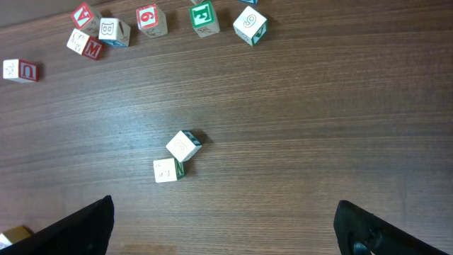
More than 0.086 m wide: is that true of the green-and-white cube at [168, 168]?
no
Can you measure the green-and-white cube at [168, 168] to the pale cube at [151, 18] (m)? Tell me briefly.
approx 0.202 m
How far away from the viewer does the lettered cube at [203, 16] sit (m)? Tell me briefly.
Around 0.292 m.
